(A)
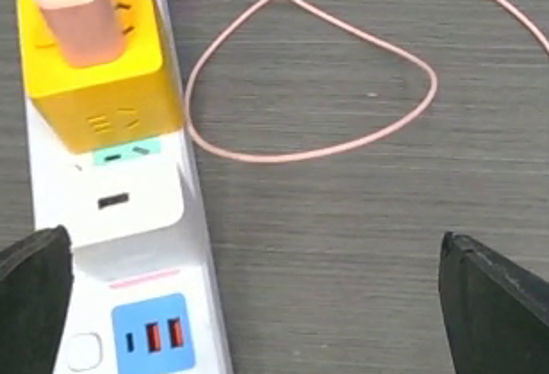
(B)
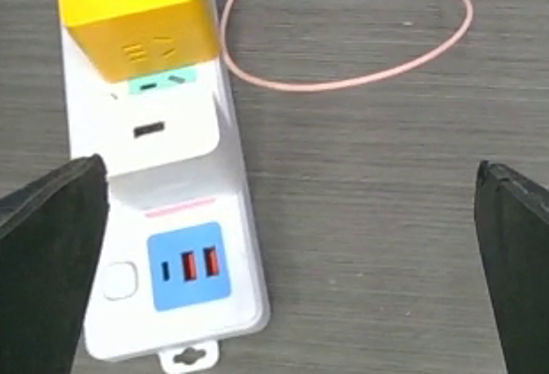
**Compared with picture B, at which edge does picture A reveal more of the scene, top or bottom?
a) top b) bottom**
a)

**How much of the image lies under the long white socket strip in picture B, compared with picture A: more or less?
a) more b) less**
a)

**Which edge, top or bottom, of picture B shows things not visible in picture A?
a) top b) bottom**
b)

